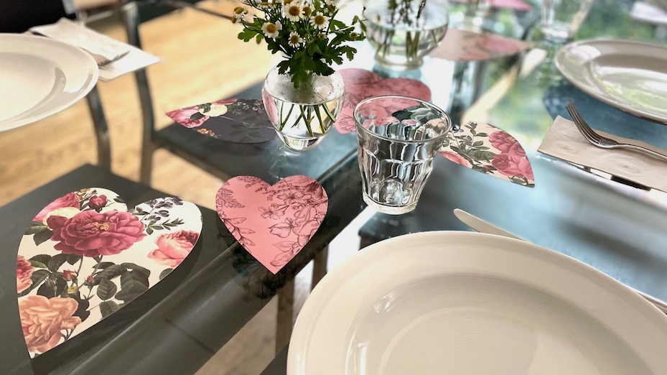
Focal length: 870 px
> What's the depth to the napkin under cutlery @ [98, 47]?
1.055 m
